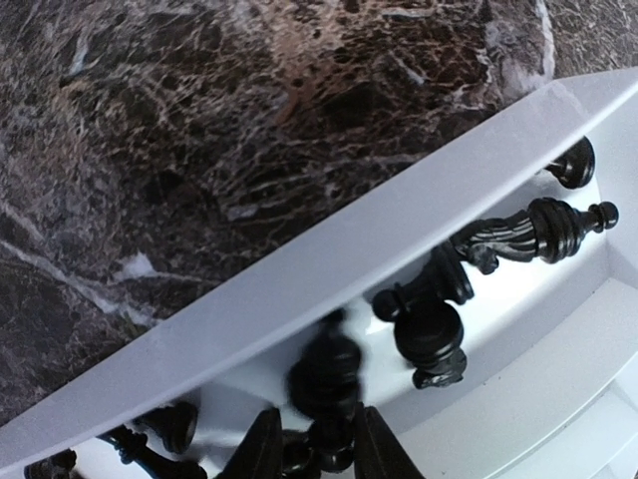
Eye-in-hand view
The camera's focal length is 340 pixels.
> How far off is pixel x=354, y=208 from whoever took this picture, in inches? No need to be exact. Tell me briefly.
In camera coordinates, pixel x=354, y=208 has a depth of 3 inches.
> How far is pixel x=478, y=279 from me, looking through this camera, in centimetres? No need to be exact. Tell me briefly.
Pixel x=478, y=279 has a depth from the camera of 9 centimetres.
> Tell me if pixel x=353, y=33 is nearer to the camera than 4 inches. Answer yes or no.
yes
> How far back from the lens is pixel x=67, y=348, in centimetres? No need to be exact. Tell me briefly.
The camera sees pixel x=67, y=348 at a depth of 8 centimetres.
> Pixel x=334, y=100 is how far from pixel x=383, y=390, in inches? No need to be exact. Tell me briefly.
Pixel x=383, y=390 and pixel x=334, y=100 are 3 inches apart.
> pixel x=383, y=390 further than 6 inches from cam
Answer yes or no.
no
